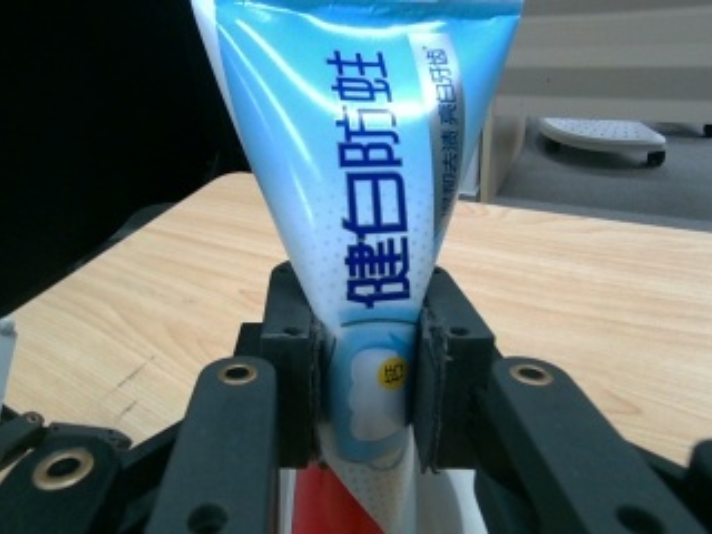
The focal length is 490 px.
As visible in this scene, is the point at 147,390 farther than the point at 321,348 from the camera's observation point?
Yes

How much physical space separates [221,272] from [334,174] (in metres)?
0.318

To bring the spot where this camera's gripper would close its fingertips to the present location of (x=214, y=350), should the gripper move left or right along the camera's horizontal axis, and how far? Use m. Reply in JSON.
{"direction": "left", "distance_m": 0.090}

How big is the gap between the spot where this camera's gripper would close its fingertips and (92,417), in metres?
0.231

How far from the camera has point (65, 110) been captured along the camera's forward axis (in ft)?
4.063

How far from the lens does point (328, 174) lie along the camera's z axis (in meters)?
0.077

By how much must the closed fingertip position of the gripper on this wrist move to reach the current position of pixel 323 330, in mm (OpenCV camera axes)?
(-4, 4, -30)

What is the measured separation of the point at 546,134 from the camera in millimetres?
1896

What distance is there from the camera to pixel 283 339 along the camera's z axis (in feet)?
0.244

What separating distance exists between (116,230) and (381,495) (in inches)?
62.77

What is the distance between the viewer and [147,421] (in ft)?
0.865

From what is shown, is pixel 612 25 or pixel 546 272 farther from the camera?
pixel 612 25

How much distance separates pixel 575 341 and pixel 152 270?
1.029 feet

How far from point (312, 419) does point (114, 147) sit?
1.554 meters

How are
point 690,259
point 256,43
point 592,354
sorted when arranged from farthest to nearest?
point 690,259 → point 592,354 → point 256,43

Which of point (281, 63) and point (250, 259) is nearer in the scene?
point (281, 63)

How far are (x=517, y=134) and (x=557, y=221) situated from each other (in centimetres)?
159.6

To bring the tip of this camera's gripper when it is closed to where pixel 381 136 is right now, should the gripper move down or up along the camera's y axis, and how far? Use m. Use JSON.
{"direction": "up", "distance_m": 0.027}

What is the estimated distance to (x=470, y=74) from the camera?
0.273 ft

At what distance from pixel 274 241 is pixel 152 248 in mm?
113

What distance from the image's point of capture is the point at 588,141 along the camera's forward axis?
1.769 m

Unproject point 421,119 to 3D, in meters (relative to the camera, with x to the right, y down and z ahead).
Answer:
(0.010, -0.024, 0.080)

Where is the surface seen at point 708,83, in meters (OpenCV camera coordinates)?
(0.804, -0.421, 1.178)

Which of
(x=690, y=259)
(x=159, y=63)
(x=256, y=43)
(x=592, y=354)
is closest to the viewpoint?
(x=256, y=43)

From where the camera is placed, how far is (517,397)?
6.7 centimetres

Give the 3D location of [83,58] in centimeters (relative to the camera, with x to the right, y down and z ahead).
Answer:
(-74.0, -56.6, 124.6)

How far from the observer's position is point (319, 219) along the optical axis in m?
0.078
